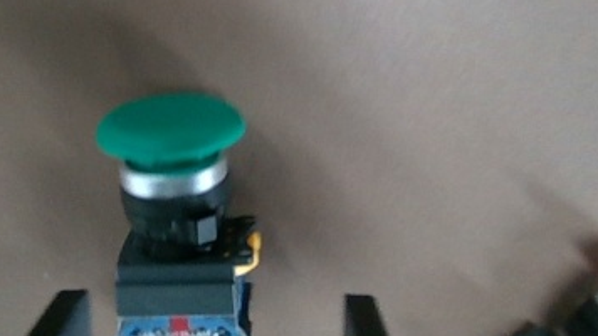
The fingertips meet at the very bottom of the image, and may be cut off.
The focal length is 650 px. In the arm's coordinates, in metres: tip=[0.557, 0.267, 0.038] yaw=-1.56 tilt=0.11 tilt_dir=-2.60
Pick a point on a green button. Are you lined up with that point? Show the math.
Green button: pixel (167, 133)
Spot straight below the gripper: (219, 307)
Gap right in the image ≈ -0.012 m
Gap up in the image ≈ 0.047 m
Image right, in the arm's axes = (cos(yaw), sin(yaw)) = (cos(-1.56), sin(-1.56)) = (0.011, -1.000)
Image up, in the arm's axes = (-sin(yaw), cos(yaw)) = (1.000, 0.011)
Move = gap right · image right + gap up · image up = -0.012 · (0.011, -1.000) + 0.047 · (1.000, 0.011) = (0.047, 0.013) m
Goal = tip + move = (0.557, 0.267) + (0.047, 0.013) = (0.604, 0.280) m
Length of the move = √(0.047² + 0.013²) = 0.049 m
Lined up (within 0.02 m)? 0.049 ≥ 0.02, so no
